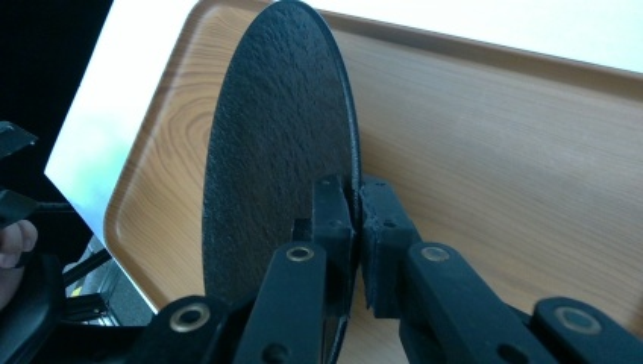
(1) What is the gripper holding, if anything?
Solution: It is holding a thin, black, round plate-like object with a textured surface by its edge.
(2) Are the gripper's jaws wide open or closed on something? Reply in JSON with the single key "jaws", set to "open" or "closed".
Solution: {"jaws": "closed"}
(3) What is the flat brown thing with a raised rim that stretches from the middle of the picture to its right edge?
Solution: It is a tray with a wood-grain surface.
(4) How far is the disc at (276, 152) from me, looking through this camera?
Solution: 7.2 inches
